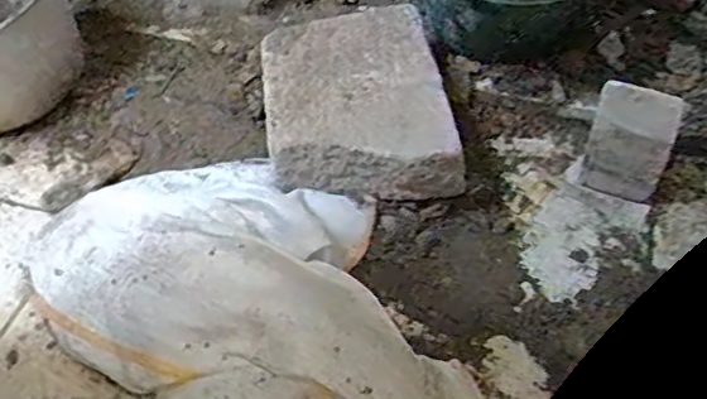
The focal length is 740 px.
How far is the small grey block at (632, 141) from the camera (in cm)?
81.4
